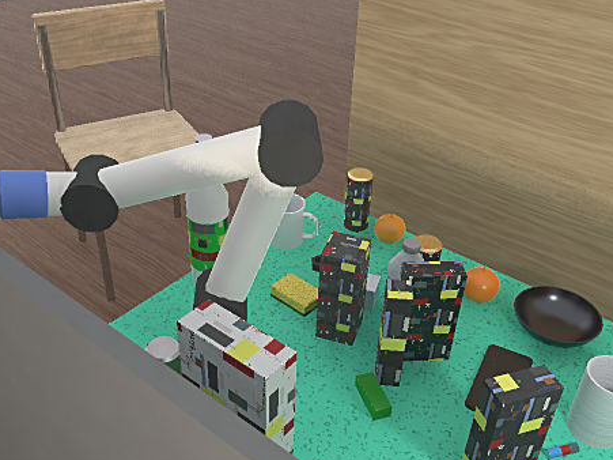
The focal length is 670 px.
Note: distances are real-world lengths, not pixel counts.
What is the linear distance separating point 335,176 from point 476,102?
162.8 cm

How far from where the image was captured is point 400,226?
1.380 meters

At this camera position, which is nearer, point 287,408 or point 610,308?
point 287,408

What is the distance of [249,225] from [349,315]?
0.277 m

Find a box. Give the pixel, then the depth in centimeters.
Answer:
[341,287], 109.4 centimeters

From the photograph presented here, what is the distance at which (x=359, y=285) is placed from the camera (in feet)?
3.574

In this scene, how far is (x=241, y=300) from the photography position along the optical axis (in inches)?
40.61

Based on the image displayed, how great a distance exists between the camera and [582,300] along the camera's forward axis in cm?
122.2

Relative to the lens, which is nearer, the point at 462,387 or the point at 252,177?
the point at 252,177

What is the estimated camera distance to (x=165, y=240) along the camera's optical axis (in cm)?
254.0

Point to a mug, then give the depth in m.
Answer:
(606, 410), 0.957 m

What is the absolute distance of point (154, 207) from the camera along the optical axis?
2724mm

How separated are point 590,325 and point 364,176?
0.508 m

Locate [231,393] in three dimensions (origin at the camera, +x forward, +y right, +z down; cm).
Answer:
(87.7, -9.9, 21.6)

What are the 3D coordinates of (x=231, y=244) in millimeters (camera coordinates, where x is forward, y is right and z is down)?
(972, -109, 21)

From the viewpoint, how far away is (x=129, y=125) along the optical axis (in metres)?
2.303

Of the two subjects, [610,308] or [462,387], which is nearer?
[462,387]

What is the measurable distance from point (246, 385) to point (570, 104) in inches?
32.22

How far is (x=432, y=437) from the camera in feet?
3.301
